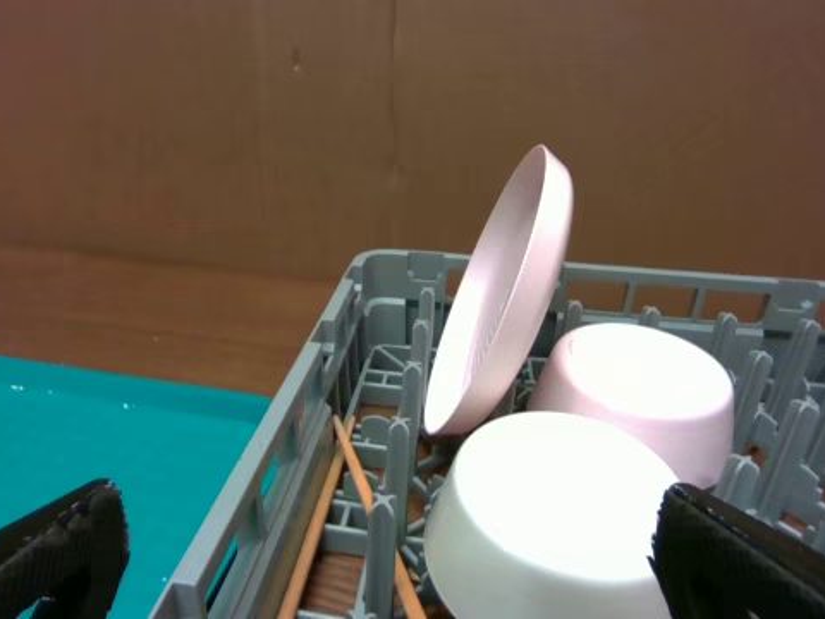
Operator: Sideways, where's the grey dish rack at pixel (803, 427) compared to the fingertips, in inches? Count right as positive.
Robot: 9
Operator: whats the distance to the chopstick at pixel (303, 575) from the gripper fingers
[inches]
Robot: 8
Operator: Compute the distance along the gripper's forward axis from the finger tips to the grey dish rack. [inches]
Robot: 7
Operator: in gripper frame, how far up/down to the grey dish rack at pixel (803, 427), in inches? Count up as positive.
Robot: -4
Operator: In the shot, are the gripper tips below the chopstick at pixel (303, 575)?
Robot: no
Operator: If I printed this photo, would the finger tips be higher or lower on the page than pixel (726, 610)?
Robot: higher
